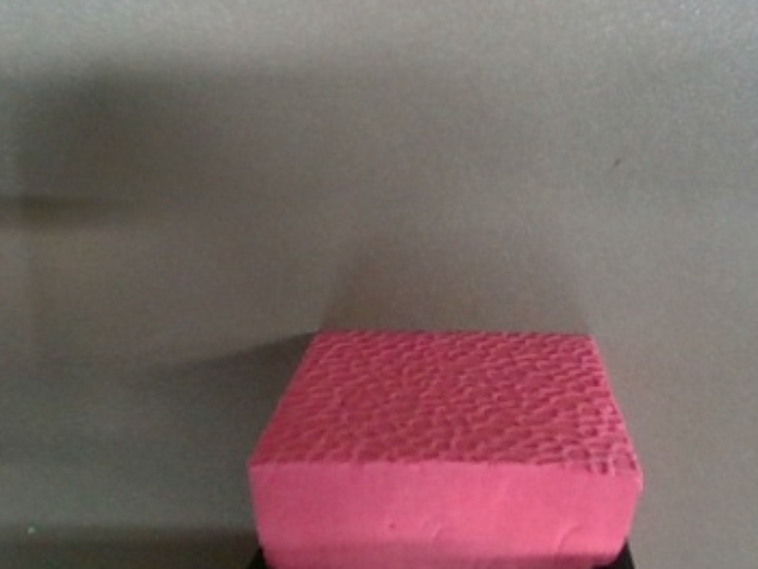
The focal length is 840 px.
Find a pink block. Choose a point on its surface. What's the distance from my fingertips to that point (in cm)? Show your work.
Where the fingertips would meet: at (447, 548), depth: about 16.4 cm
Pink block: at (446, 478), depth: about 12.2 cm
Forward = object depth - fingertip depth = 12.2 - 16.4 = -4.2 cm
Right of the fingertips: about 0.3 cm
Down from the fingertips: about -2.5 cm
Distance = sqrt(forward^2 + right^2 + down^2) = sqrt((-4.2)^2 + 0.3^2 + (-2.5)^2) = 4.9 cm
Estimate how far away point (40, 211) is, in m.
0.17
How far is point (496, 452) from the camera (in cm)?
12.5
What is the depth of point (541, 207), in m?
0.18
